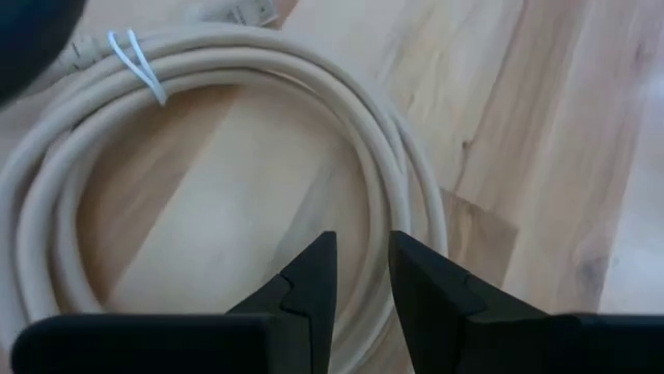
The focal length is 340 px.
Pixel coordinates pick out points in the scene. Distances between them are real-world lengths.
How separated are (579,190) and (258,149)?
5.71 inches

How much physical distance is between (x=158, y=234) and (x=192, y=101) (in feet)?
0.177

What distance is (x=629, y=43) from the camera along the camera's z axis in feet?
0.583

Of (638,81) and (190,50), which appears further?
(638,81)

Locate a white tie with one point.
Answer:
[153,81]

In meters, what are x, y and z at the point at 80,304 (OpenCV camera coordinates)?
(-0.080, 0.036, 0.105)

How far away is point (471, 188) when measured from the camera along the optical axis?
14.5cm

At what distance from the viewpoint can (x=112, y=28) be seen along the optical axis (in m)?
0.136

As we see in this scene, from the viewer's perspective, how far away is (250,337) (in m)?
0.035

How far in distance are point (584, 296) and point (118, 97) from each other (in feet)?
0.653

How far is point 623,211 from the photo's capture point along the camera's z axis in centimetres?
15.4

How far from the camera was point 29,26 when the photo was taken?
0.126m

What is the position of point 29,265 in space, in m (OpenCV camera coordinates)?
(-0.091, 0.022, 0.100)

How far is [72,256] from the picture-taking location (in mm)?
108

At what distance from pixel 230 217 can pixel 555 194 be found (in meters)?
0.141

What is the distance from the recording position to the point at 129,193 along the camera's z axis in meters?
0.123

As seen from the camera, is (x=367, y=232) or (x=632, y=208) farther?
(x=632, y=208)
